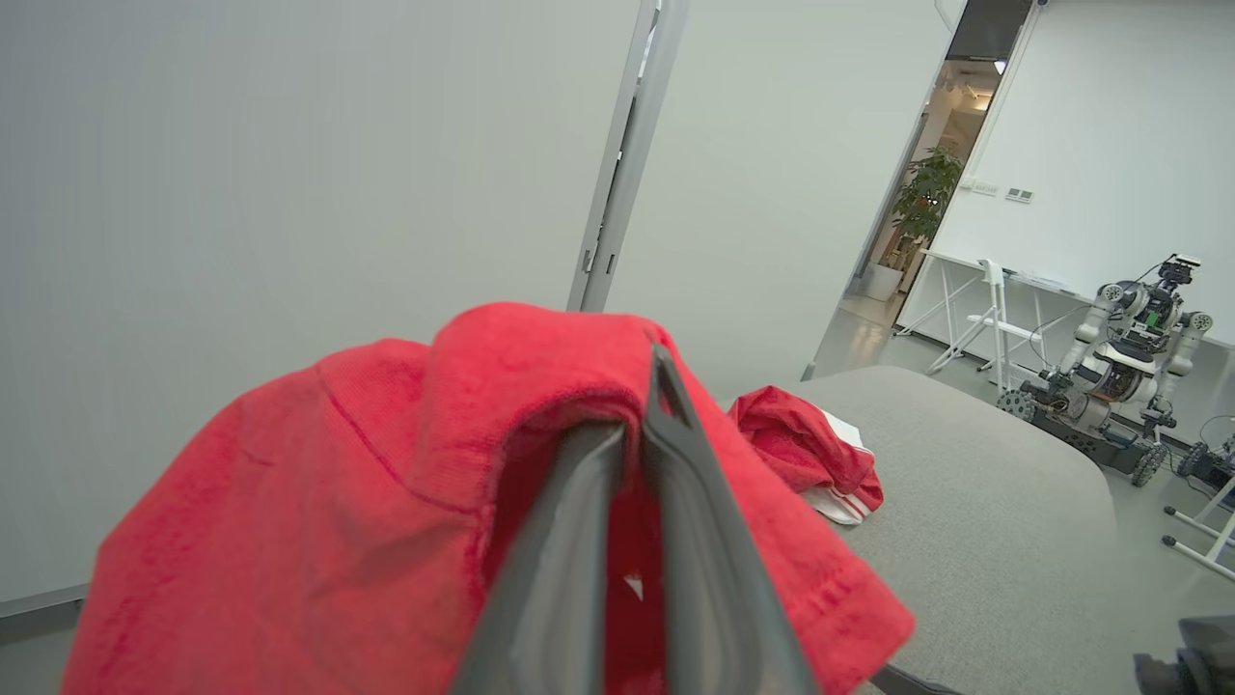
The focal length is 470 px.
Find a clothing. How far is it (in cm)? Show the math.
Location: (808, 445)
Opposite edges: (750, 393), (877, 506)
Size in pixels = sqrt((877 - 750)^2 + (506 - 393)^2) = 170 px
True size: about 17.3 cm
Depth = focal length * true size / size in pixels = 470 * 17.3 / 170 = 47.8 cm
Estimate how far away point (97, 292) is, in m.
0.392
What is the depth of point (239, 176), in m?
0.427
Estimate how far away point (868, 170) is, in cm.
120.2
